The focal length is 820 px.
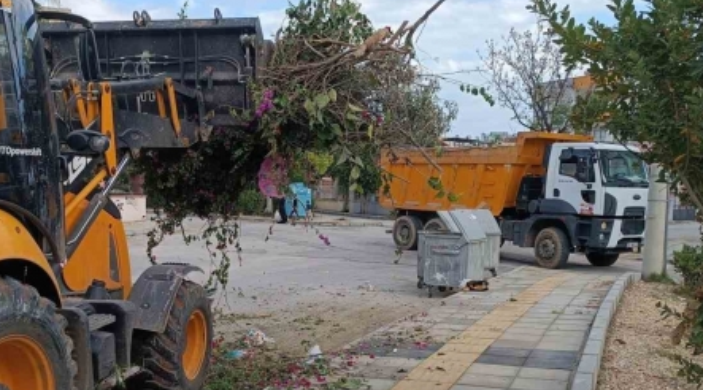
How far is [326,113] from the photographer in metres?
6.52

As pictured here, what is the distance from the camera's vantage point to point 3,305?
3589 millimetres

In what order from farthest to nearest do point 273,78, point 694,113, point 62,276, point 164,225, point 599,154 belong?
point 599,154 → point 164,225 → point 273,78 → point 62,276 → point 694,113

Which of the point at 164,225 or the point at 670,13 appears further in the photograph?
the point at 164,225

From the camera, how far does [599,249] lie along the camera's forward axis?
18.3 m

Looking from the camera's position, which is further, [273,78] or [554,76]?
[554,76]

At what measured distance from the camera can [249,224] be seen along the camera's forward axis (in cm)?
3067

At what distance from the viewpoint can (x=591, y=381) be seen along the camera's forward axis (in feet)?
21.1

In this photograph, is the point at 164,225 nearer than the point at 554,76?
Yes

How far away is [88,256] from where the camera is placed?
5582 millimetres

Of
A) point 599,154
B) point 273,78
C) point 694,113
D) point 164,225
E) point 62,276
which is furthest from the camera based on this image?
point 599,154

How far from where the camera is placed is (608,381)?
7.14 metres

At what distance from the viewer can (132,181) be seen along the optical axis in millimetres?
7720

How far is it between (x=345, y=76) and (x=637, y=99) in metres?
2.85

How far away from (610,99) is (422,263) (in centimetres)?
938

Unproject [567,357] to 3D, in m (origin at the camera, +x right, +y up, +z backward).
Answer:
(2.09, -1.58, -8.13)

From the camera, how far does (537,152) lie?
64.3 feet

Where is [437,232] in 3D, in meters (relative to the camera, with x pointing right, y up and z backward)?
(1.42, -0.62, -13.79)

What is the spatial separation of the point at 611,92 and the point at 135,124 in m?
3.43

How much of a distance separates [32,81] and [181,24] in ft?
7.42

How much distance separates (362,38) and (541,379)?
3.27m

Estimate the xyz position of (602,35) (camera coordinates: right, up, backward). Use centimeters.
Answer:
(127, 81, -428)

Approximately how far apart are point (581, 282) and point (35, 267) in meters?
12.5
